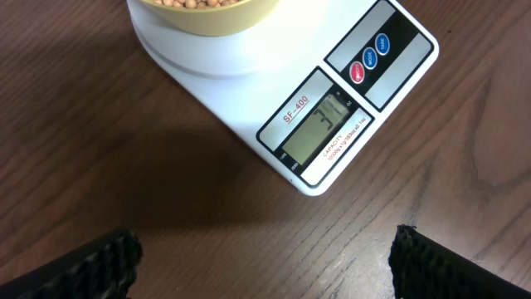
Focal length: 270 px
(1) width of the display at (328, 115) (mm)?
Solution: around 19 mm
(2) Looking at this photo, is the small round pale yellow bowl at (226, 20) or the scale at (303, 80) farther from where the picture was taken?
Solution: the scale
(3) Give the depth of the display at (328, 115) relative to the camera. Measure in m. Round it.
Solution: around 0.19 m
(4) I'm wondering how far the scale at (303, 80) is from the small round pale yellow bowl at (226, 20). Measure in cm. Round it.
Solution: around 7 cm
